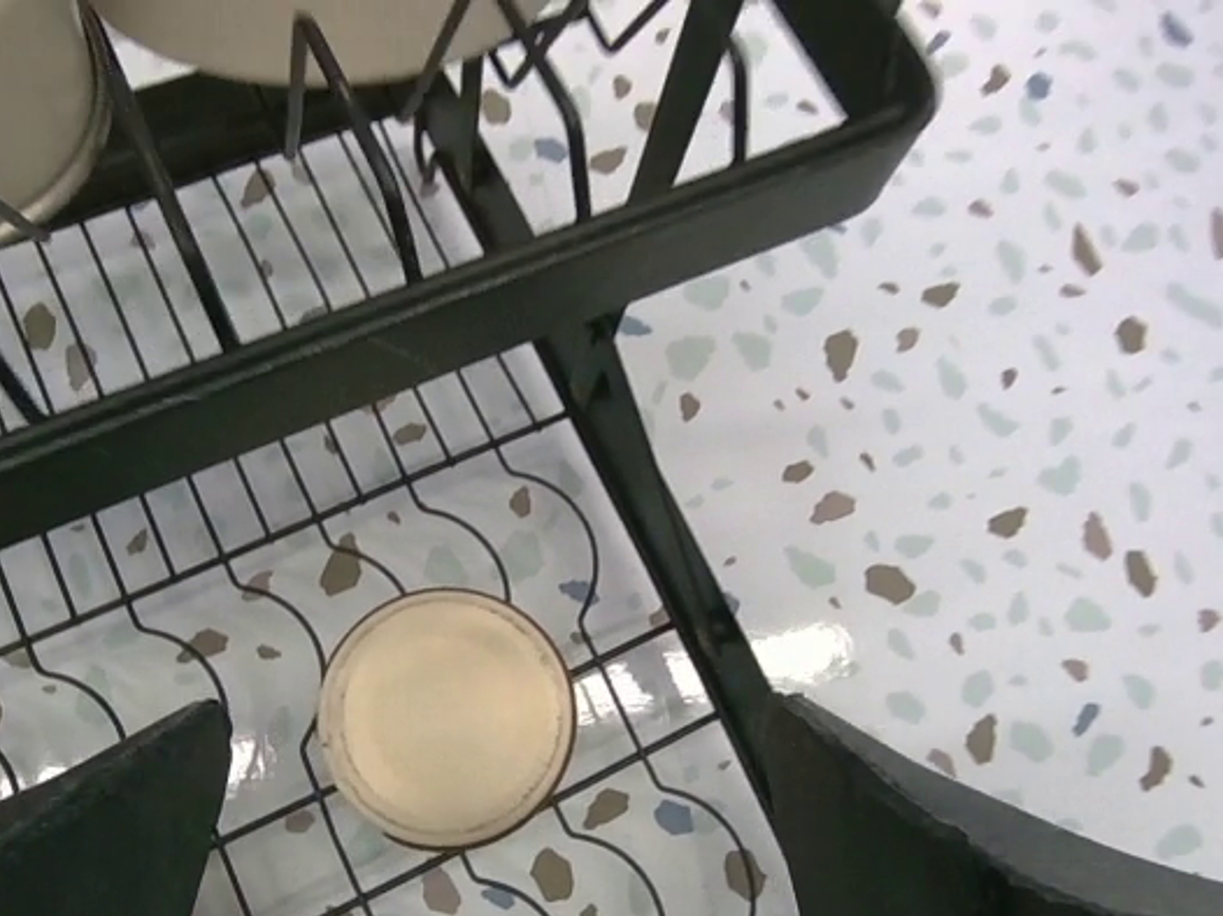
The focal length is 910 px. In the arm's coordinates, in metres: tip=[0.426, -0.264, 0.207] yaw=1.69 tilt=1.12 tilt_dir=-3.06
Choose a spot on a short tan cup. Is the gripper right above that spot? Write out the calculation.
Short tan cup: at (445, 717)
Where the gripper would land: (485, 752)
Offset right in the picture ≈ -0.010 m
Offset up in the picture ≈ 0.009 m
Picture right, in the arm's axes = (cos(yaw), sin(yaw)) = (cos(1.69), sin(1.69)) = (-0.119, 0.993)
Picture up, in the arm's axes = (-sin(yaw), cos(yaw)) = (-0.993, -0.119)
Move = offset right × picture right + offset up × picture up = -0.010 × (-0.119, 0.993) + 0.009 × (-0.993, -0.119) = (-0.008, -0.011) m
New position = tip + move = (0.426, -0.264) + (-0.008, -0.011) = (0.418, -0.275) m
Length of the move = √((-0.008)² + (-0.011)²) = 0.014 m
Lined up (within 0.02 m)? 0.014 < 0.02, so yes
